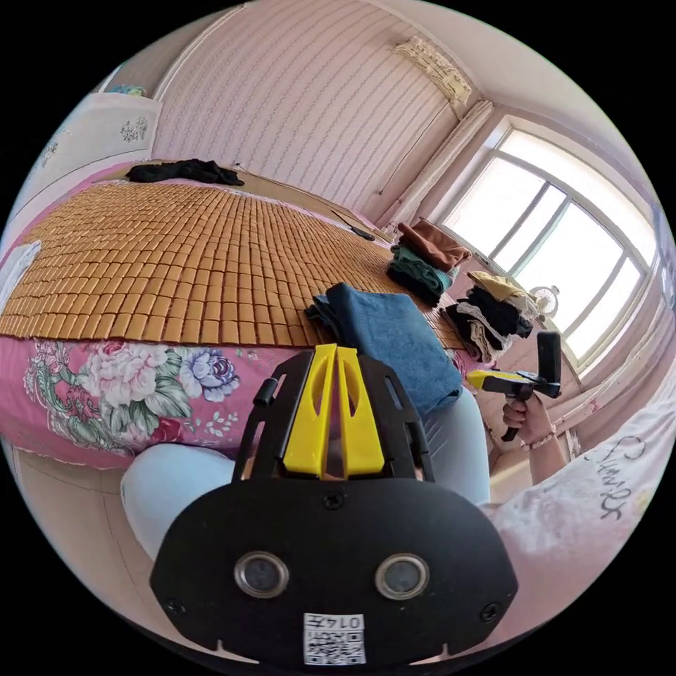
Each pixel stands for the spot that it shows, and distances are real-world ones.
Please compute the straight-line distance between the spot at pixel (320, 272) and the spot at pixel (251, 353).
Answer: Approximately 36.7 centimetres.
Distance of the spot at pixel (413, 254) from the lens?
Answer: Approximately 80.5 centimetres.
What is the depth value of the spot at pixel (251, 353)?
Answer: Approximately 26.8 centimetres.
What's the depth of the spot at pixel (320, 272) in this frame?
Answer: Approximately 55.1 centimetres.
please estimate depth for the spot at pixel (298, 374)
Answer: Approximately 9.7 centimetres.
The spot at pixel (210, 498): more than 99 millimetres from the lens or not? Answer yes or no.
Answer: No.
